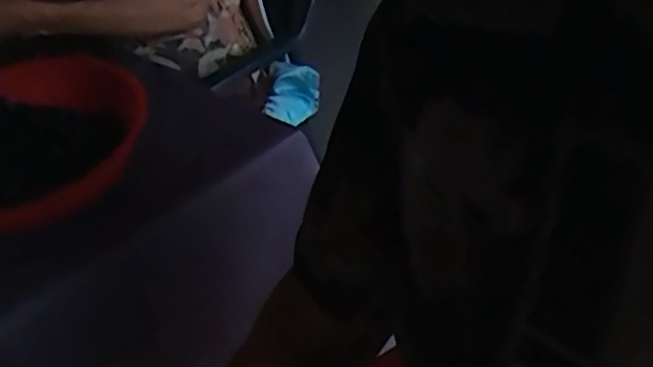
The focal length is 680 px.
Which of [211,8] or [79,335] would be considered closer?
[79,335]

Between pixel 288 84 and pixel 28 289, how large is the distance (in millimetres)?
475

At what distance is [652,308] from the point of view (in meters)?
0.194

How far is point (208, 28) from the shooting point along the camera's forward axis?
91.1cm

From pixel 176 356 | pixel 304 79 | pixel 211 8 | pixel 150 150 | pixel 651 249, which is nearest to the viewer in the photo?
pixel 651 249

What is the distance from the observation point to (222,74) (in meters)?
0.938

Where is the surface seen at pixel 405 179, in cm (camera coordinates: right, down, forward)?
(3.3, -0.2, 28.5)

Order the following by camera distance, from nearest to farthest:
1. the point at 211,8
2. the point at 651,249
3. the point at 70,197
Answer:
the point at 651,249 < the point at 70,197 < the point at 211,8

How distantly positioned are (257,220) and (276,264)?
0.207 feet

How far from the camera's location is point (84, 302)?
633 millimetres

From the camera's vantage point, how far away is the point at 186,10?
87.3cm

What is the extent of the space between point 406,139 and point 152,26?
63.1cm

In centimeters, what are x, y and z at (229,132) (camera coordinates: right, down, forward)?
(-14.0, -7.4, 97.1)

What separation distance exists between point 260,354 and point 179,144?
48.9 cm

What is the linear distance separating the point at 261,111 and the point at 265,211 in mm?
330

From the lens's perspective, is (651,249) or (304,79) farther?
(304,79)

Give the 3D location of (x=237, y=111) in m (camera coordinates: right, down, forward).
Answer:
(-0.129, -0.104, 0.975)

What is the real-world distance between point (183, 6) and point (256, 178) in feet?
0.953

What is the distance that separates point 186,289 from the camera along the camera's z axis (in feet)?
2.296

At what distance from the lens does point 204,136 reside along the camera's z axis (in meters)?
0.918

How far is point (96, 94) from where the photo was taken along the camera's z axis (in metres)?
0.774

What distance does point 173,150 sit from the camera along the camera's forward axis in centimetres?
86.5
